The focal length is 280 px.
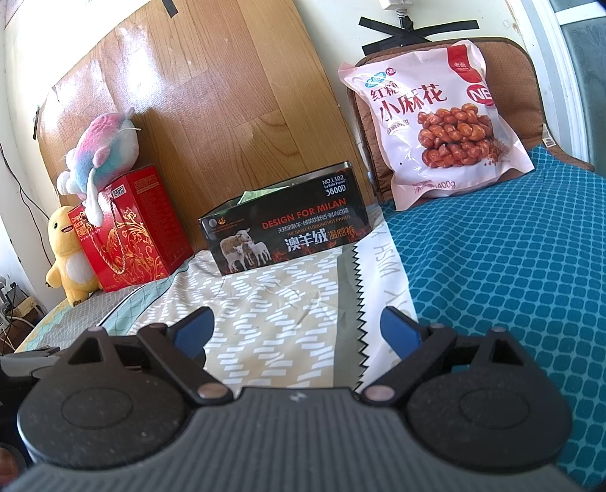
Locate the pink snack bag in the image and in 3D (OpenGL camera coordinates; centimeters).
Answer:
(436, 125), at (17.4, 14.6, -29.8)

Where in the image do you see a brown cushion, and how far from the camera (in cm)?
[508, 68], 31.0 cm

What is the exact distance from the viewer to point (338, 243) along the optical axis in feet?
1.078

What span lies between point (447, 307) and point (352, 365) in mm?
72

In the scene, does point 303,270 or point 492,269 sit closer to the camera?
point 492,269

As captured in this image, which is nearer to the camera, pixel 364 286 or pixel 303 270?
pixel 364 286

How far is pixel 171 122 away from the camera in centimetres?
45.5

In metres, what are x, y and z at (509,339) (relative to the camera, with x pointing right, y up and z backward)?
(0.070, -0.031, -0.069)

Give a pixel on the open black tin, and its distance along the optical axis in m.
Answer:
(288, 220), 0.326 m

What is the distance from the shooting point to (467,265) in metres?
0.193

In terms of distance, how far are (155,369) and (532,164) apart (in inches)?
17.74

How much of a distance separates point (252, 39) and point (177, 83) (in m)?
0.158

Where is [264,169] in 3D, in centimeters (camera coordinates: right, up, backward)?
(-5.3, 12.9, -48.0)

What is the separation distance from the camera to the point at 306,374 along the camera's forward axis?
163mm

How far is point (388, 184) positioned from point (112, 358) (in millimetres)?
452

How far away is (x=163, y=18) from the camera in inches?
14.47

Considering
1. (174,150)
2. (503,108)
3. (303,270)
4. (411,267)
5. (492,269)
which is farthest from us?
(174,150)

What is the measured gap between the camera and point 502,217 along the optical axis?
0.726 feet

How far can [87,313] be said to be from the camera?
428 mm

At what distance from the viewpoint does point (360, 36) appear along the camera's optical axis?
36.2 centimetres
